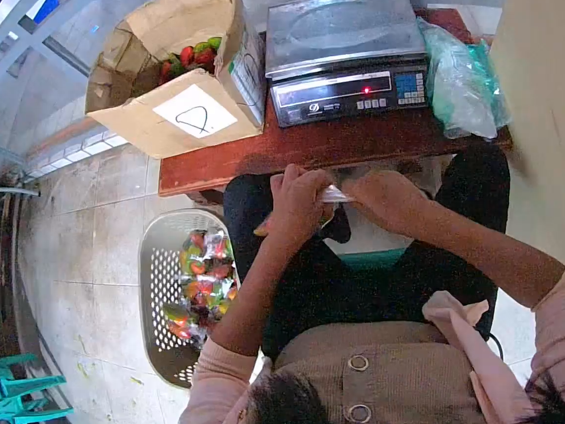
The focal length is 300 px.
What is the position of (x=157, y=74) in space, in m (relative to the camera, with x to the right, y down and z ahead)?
(-0.383, -0.400, 0.777)

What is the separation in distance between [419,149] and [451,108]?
115 mm

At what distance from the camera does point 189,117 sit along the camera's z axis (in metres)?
0.565

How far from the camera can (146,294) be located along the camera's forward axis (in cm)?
75.1

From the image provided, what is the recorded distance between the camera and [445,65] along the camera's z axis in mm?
518

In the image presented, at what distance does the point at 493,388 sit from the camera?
163 mm

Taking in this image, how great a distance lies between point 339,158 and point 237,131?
0.767ft

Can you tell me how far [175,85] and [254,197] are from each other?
0.268 meters

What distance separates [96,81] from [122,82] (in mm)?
104

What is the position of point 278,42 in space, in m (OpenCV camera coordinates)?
(-0.018, -0.375, 0.599)

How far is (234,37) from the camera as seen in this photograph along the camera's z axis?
0.473 metres

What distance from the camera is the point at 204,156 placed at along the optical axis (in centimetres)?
74.0

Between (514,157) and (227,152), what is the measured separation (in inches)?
26.15

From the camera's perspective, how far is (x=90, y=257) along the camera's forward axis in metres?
1.351

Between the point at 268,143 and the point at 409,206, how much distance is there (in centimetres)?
41.0

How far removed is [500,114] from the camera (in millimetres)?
520

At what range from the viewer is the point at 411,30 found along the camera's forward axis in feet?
1.705

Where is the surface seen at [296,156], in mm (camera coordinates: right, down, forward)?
(29, -122, 660)
